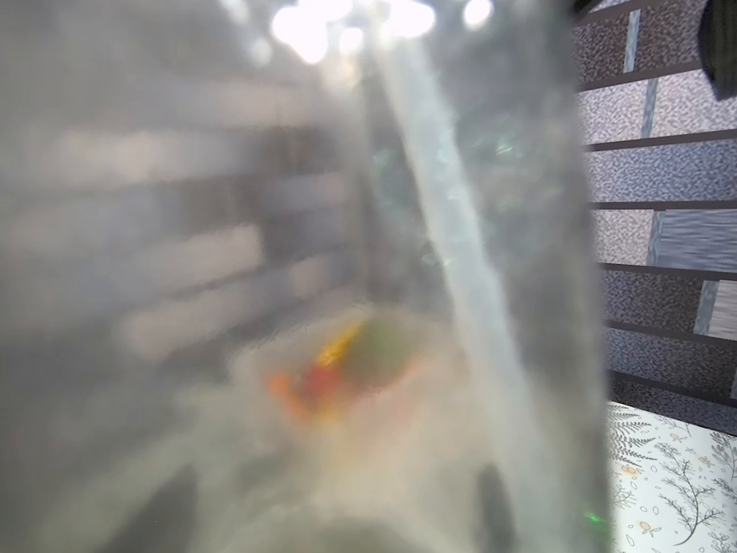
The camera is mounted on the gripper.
**Quick sanity check: the surface at (x=591, y=138) more than 50cm out from the camera? Reply YES or NO.**
YES.

**Give me the depth of the surface at (x=735, y=550). Use cm. A rough figure will do. Just the number.**
37

**Estimate the distance from the camera to the surface at (x=725, y=394). Use cm. A rough figure will do. Just the number.**
57

**Please tell me the depth of the surface at (x=649, y=195) as seen from the camera. Use cm. A rough figure will do. Just the number.**
57

